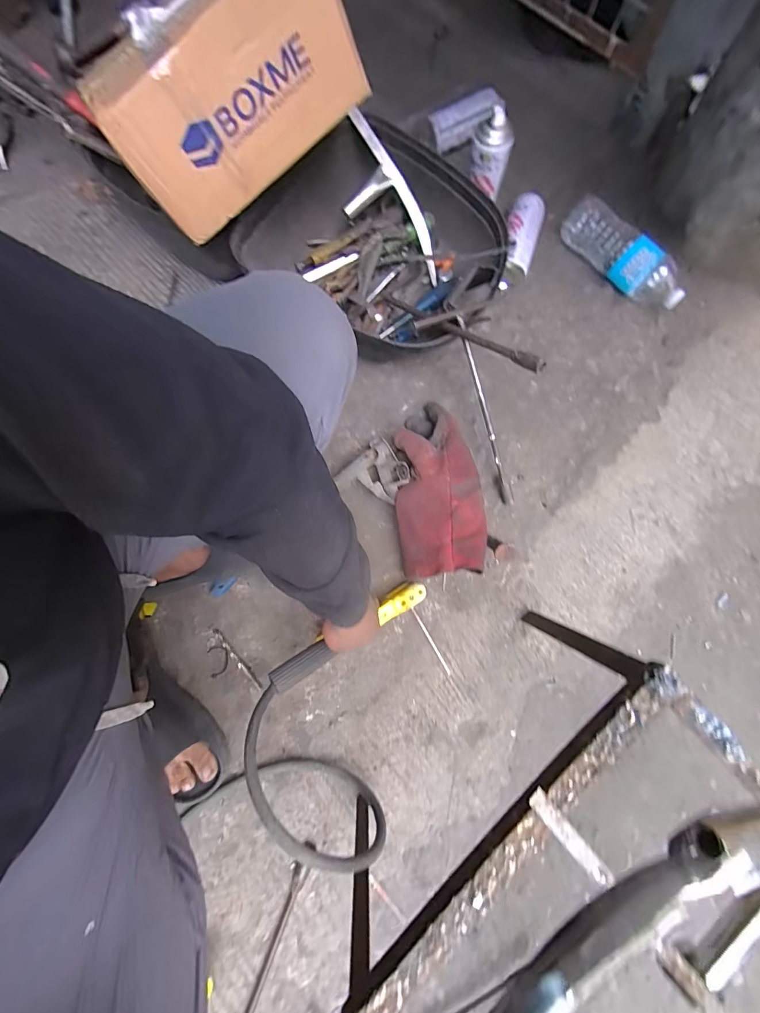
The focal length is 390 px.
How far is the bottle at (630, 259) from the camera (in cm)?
73.4
